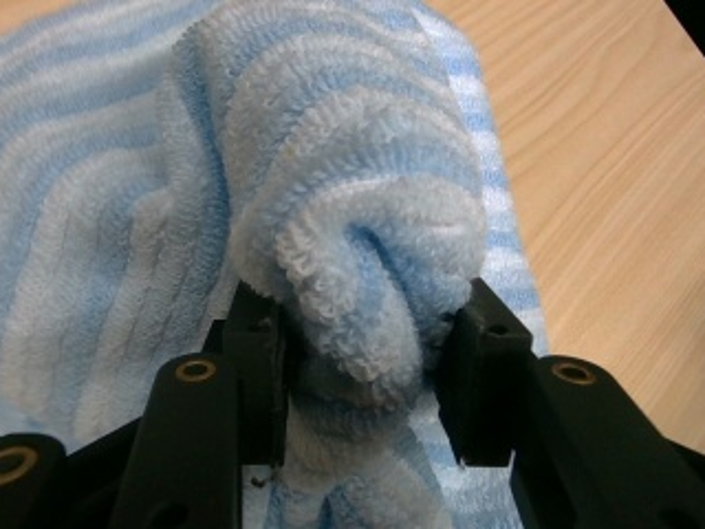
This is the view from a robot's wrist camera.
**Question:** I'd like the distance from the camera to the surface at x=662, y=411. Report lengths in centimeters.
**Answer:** Roughly 22.0 centimeters.

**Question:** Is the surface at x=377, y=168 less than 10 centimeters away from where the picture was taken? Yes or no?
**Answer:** Yes

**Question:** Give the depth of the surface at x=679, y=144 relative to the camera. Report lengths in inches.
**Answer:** 10.6 inches or so.

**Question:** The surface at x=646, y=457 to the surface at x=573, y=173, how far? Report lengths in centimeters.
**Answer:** 20.1 centimeters or so.

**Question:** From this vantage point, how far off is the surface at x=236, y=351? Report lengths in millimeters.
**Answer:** Maybe 71 millimeters.

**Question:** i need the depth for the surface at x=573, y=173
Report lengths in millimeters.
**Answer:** I'd estimate 234 millimeters.

